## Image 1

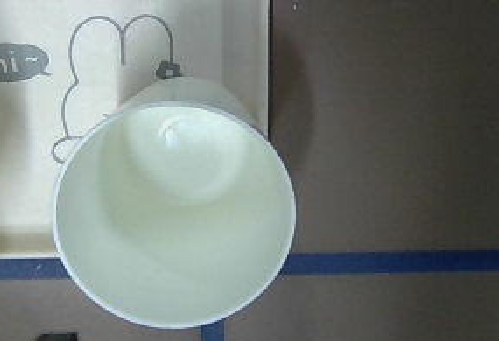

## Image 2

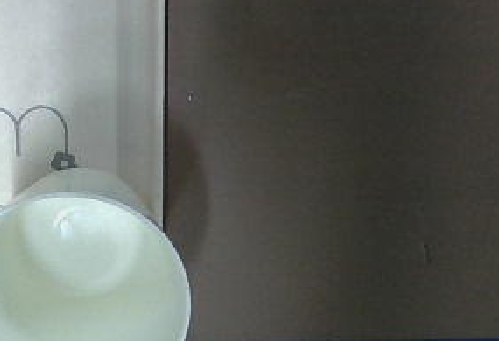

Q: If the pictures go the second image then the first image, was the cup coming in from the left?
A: yes
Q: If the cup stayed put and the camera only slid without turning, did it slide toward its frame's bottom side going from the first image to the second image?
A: no
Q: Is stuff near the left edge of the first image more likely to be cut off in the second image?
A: yes
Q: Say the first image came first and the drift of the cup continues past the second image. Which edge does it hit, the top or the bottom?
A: the bottom
